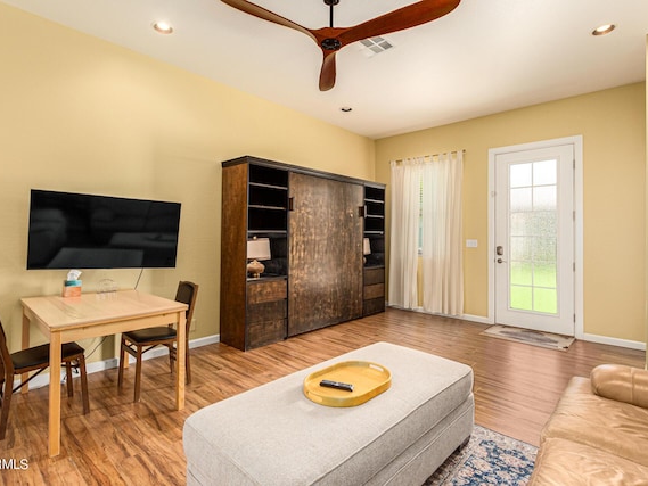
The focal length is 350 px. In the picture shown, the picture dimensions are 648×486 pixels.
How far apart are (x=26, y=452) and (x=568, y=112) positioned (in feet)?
19.7

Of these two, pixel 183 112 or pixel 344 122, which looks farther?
pixel 344 122

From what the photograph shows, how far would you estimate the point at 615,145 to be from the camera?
159 inches

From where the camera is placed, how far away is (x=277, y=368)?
10.5ft

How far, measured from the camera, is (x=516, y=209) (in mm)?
4756

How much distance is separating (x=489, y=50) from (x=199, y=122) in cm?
297

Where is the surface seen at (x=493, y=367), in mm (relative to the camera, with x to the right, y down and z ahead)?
(1608, 1181, 3342)

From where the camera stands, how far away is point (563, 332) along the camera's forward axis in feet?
14.4

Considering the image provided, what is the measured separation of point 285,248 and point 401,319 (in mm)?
2201

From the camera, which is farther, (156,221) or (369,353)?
(156,221)

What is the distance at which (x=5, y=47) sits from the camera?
2.54 m

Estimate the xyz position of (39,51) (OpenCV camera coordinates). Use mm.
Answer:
(-2284, -1533, 2694)

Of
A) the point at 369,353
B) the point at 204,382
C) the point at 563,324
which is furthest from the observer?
the point at 563,324

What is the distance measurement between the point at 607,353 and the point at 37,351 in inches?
203

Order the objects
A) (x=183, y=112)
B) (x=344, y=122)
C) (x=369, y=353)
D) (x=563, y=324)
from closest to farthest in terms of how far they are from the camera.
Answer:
1. (x=369, y=353)
2. (x=183, y=112)
3. (x=563, y=324)
4. (x=344, y=122)

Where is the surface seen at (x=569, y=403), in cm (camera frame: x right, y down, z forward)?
(118, 77, 170)

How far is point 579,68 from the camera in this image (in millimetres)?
3631

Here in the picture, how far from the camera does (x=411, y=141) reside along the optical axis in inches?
229

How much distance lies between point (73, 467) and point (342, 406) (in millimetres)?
1509

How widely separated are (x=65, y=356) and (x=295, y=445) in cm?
185

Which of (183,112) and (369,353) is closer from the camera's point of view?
(369,353)

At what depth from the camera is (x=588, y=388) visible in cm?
186

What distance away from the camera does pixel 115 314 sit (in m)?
2.15
